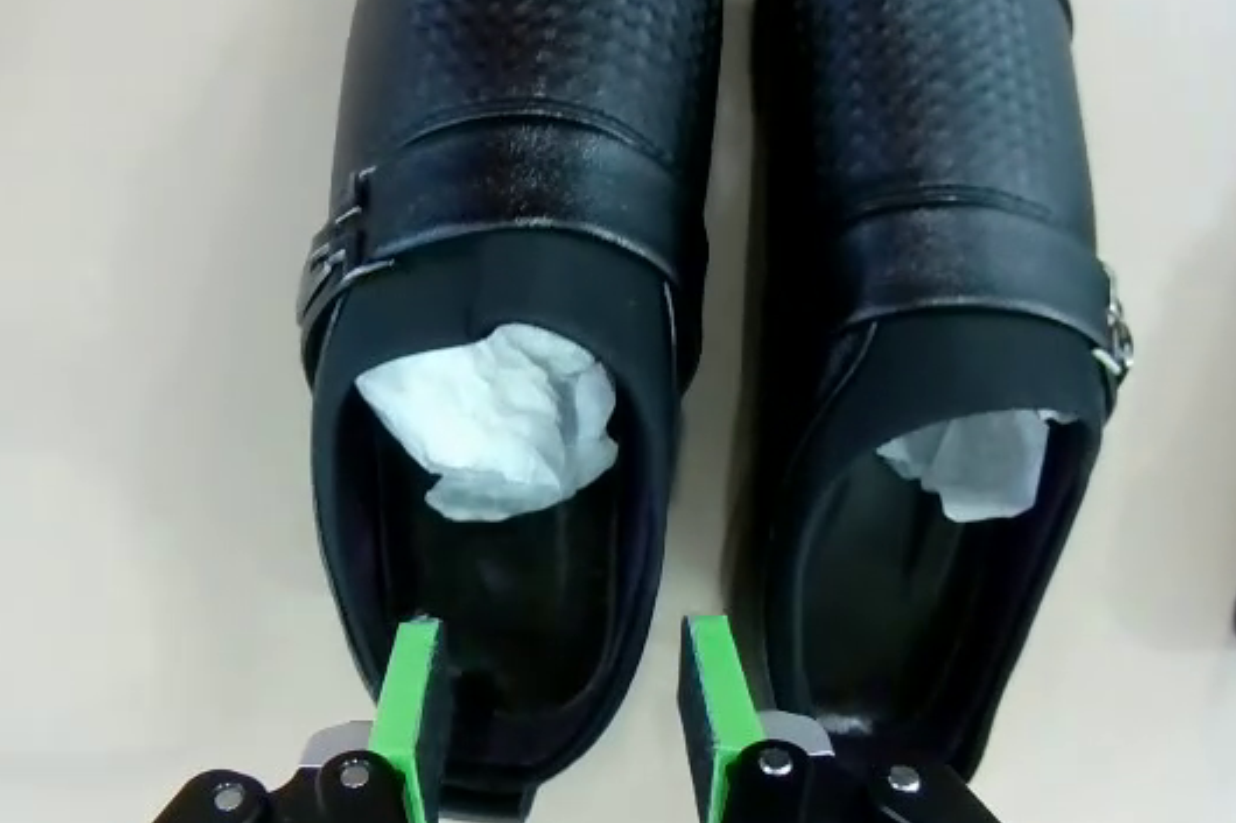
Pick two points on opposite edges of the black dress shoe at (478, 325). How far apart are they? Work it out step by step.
Actual span ≈ 7.8 cm
Edge pixels: (299, 312), (699, 341)
Span in pixels = √((699 − 299)² + (341 − 312)²) = 401 px
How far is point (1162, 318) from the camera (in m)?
0.220
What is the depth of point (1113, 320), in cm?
14.3
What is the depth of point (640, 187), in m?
0.141
